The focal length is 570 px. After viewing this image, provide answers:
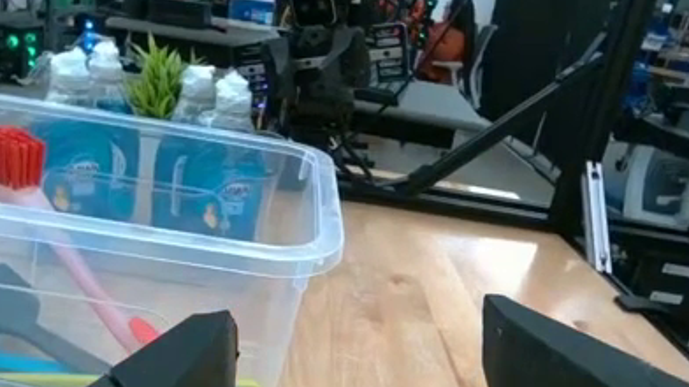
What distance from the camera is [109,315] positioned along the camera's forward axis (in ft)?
0.725

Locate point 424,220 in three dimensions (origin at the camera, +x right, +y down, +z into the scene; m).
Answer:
(0.101, 0.036, 0.744)

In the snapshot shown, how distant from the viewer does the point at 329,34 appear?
0.588 m

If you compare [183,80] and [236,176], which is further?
[183,80]

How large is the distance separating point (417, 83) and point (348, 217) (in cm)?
86.1

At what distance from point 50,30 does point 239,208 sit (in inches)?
205.31

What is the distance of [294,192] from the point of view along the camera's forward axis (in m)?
0.374

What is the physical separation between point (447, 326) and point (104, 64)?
384 mm

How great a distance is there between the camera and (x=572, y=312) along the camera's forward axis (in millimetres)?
568

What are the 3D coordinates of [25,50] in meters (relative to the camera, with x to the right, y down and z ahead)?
(-2.632, -1.183, 4.529)

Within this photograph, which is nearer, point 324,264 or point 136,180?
point 324,264

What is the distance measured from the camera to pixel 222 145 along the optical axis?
1.237 feet

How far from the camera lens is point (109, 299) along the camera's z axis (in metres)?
0.217

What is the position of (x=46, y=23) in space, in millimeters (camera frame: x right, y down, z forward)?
(-2558, -1456, 4736)

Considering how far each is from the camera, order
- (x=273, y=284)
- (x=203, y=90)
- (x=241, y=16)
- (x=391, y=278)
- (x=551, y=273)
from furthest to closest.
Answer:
(x=241, y=16), (x=551, y=273), (x=391, y=278), (x=203, y=90), (x=273, y=284)

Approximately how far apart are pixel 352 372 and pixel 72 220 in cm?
25.3

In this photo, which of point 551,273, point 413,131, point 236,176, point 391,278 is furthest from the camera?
point 413,131

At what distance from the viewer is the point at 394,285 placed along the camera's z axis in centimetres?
54.7

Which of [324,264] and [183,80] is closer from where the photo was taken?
[324,264]

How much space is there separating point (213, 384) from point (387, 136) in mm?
1077

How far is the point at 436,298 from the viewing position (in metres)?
0.539

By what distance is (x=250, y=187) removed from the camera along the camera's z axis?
38.5 cm

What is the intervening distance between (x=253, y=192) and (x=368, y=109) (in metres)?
0.760
